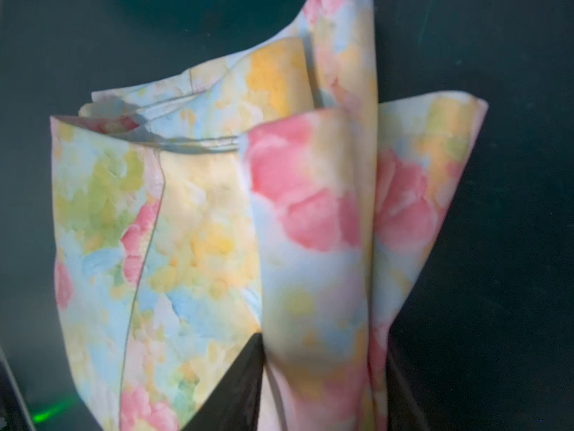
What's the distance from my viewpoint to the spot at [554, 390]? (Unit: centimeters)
It's 6.5 cm away.
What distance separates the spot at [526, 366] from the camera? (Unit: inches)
Approximately 2.7 in.
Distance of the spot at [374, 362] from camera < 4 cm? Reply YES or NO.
NO
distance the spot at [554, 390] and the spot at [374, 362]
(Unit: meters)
My estimate is 0.055 m.
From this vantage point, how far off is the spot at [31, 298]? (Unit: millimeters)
307 mm, roughly.
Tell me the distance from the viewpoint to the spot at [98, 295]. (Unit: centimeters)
It's about 14.7 cm away.
